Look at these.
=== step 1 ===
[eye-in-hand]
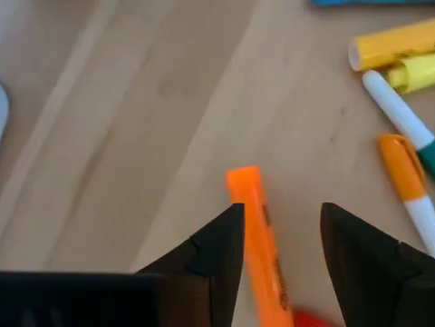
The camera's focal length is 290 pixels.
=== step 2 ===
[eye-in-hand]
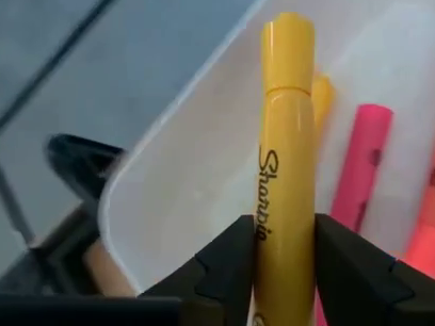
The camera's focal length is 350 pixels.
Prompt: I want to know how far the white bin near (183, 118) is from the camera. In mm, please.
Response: About 141 mm

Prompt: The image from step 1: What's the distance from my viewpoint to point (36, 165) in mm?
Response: About 187 mm

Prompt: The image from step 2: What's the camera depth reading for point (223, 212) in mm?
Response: About 199 mm

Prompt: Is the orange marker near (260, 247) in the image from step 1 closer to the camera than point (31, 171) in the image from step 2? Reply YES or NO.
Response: YES

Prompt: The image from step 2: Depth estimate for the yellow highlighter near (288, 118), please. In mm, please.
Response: About 95 mm

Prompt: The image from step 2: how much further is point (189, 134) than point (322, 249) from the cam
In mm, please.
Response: About 60 mm

